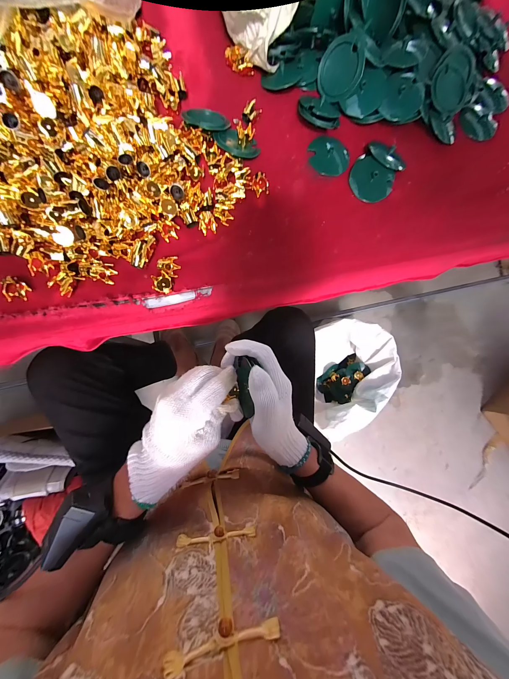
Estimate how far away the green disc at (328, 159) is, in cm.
41.3
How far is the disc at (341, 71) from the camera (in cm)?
39.7
